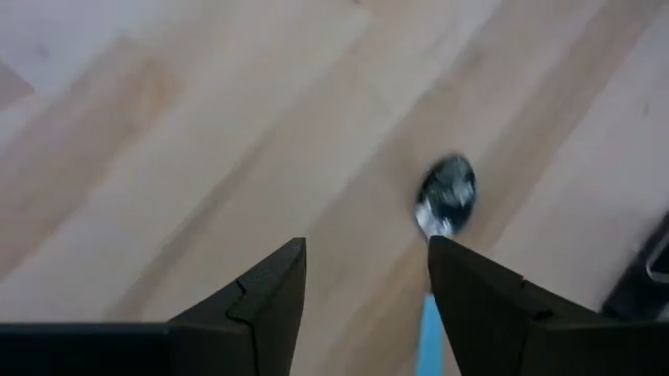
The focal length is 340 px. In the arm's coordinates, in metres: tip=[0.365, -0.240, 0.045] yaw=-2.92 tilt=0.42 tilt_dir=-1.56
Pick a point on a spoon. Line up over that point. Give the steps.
Spoon: pixel (447, 193)
Where the gripper would land: (349, 238)
Error right in the image ≈ 0.047 m
Error up in the image ≈ 0.021 m
Image right, in the arm's axes = (cos(yaw), sin(yaw)) = (cos(-2.92), sin(-2.92)) = (-0.976, -0.220)
Image up, in the arm's axes = (-sin(yaw), cos(yaw)) = (0.220, -0.976)
Move = error right × image right + error up × image up = 0.047 × (-0.976, -0.220) + 0.021 × (0.220, -0.976) = (-0.041, -0.031) m
Goal = tip + move = (0.365, -0.240) + (-0.041, -0.031) = (0.324, -0.271) m
Length of the move = √((-0.041)² + (-0.031)²) = 0.051 m
Lined up before the move (within 0.02 m)? 0.051 ≥ 0.02, so no
